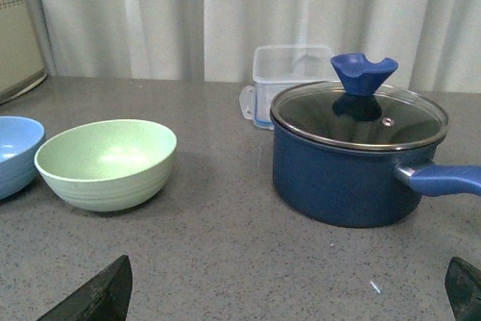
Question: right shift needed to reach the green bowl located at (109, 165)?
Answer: no

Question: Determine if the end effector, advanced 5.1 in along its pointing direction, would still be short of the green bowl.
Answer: yes

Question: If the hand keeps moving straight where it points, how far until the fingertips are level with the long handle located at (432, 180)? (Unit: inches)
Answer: 6.7 in

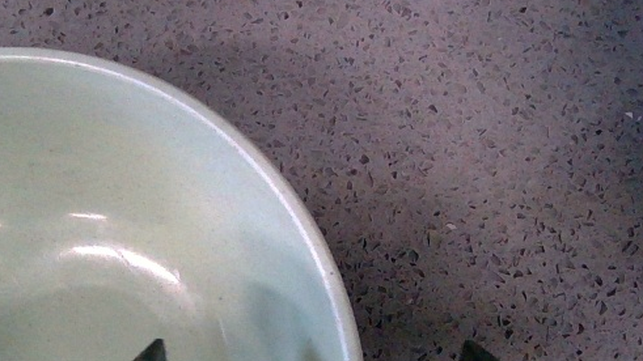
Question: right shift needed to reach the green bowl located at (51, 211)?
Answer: no

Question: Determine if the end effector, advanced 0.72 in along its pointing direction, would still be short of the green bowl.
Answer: yes

